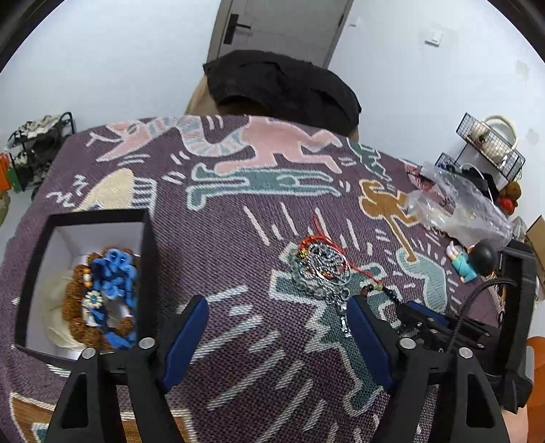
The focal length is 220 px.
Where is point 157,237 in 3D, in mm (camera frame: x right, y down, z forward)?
(-115, 15, 202)

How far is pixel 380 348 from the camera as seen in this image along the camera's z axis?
0.067m

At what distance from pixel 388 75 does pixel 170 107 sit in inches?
55.63

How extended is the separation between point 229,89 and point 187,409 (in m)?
0.582

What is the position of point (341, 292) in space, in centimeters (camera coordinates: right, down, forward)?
(6.9, 6.9, 20.5)

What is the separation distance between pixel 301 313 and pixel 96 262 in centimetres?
17.7

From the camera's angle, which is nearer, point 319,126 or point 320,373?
point 320,373

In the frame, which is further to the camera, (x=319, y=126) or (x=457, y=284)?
(x=319, y=126)

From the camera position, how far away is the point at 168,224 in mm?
216

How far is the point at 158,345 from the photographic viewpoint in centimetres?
6.6

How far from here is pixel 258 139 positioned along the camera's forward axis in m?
0.380

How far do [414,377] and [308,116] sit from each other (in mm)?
615

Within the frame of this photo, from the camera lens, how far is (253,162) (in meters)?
0.338

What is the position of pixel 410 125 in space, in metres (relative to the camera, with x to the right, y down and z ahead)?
(0.667, -0.487, 0.866)

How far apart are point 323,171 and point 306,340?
0.936 feet

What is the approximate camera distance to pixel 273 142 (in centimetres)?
38.9

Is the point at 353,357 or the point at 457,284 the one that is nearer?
the point at 353,357

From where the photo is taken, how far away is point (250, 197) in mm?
276

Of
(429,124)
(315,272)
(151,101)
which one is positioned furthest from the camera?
(151,101)

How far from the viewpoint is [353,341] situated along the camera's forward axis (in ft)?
0.571

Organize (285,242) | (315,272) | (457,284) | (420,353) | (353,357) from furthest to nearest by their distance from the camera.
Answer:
(457,284)
(285,242)
(315,272)
(353,357)
(420,353)

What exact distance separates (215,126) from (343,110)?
1.290ft

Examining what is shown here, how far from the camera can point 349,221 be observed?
0.965 feet
